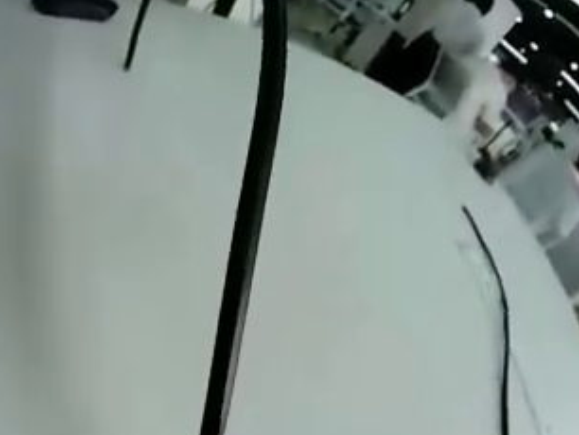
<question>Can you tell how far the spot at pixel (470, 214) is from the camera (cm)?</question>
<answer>60.6</answer>
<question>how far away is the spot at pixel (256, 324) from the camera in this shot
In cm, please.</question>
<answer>21.8</answer>
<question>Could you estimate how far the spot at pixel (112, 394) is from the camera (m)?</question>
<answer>0.145</answer>
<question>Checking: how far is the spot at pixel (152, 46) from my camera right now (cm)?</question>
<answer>39.7</answer>
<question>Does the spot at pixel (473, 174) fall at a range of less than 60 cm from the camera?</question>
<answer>no</answer>
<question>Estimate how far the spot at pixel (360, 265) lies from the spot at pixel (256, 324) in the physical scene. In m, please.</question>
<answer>0.127</answer>
